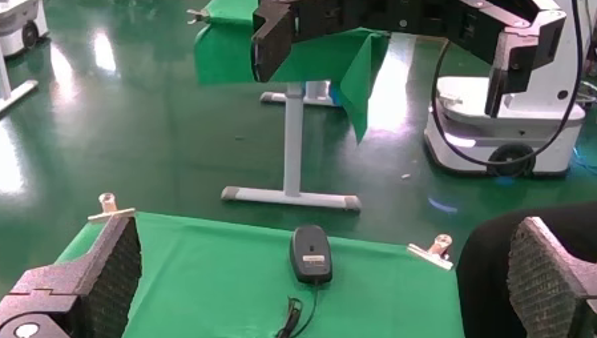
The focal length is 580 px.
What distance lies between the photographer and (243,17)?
1.713 meters

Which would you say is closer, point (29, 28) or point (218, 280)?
point (218, 280)

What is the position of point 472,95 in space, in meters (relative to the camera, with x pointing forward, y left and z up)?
(2.428, -0.720, 0.302)

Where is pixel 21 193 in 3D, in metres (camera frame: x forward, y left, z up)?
(2.293, 1.109, -0.100)

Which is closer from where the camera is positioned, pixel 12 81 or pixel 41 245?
pixel 41 245

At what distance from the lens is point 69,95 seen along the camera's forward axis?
3.081 m

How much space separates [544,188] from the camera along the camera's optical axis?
2.399 m

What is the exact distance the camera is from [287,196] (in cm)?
218.9

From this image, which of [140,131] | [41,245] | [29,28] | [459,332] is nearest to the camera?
[459,332]

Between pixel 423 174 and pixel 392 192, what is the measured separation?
7.80 inches

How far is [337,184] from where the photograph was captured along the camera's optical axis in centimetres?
235.5

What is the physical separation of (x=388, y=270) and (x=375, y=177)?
5.212ft

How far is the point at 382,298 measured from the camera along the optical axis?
784 mm

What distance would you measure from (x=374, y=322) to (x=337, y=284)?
0.083 meters

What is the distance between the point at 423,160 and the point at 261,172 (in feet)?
2.331

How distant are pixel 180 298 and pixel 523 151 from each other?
1.921m

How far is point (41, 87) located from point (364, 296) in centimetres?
286.0

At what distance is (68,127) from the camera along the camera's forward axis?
277.7cm

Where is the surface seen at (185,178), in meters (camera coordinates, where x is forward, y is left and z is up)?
(2.423, 0.474, -0.045)

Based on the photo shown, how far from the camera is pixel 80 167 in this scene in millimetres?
2476

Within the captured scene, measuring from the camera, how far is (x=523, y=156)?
2354 mm

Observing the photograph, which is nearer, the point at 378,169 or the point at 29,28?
the point at 378,169

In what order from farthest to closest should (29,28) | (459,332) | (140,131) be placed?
1. (29,28)
2. (140,131)
3. (459,332)
